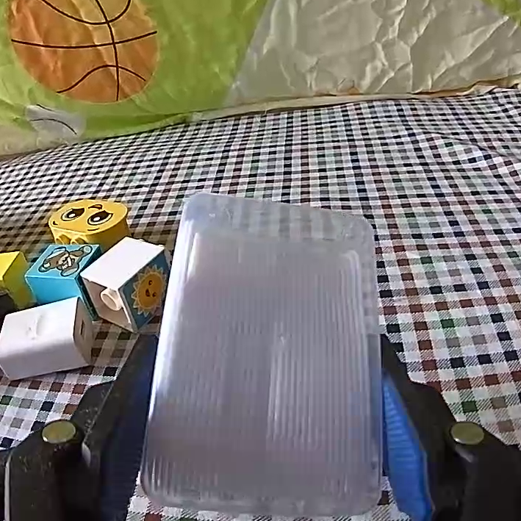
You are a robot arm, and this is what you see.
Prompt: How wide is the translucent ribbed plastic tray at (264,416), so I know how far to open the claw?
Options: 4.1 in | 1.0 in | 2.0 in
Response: 2.0 in

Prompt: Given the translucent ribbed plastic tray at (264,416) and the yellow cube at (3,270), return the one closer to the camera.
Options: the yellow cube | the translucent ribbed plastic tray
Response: the translucent ribbed plastic tray

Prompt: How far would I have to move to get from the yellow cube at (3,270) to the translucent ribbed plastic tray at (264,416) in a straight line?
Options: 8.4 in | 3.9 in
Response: 8.4 in

